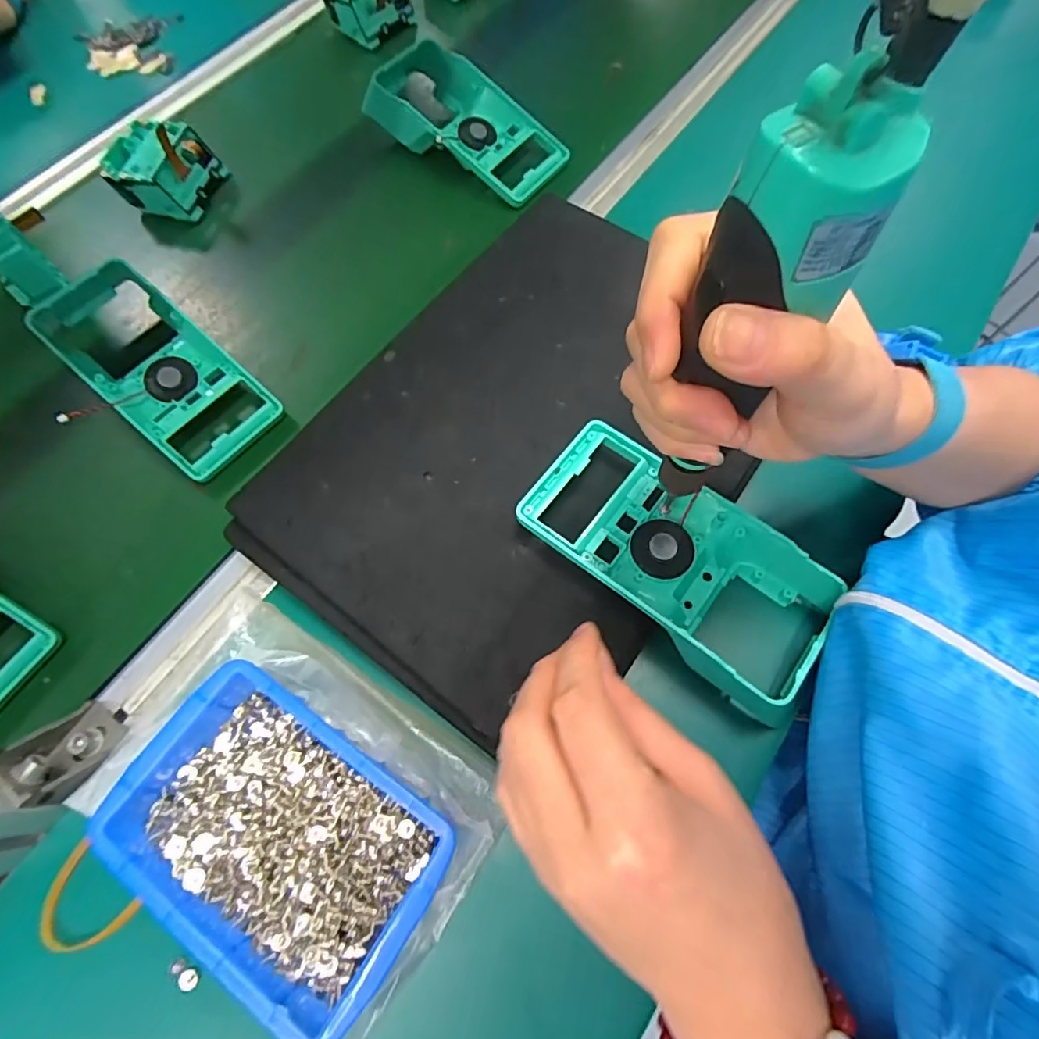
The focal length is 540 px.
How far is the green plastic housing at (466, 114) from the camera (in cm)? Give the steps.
Edges: (386, 62), (540, 189)
Real span ~ 18.0 cm
Span in pixels = sqrt((540 - 386)**2 + (189 - 62)**2) = 200 px
Depth = focal length * real span / span in pixels = 540 * 18.0 / 200 = 48.6 cm
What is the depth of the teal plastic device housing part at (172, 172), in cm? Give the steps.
Edges: (114, 141), (209, 206)
Real span ~ 10.4 cm
Span in pixels = sqrt((209 - 114)**2 + (206 - 141)**2) = 115 px
Depth = focal length * real span / span in pixels = 540 * 10.4 / 115 = 48.8 cm
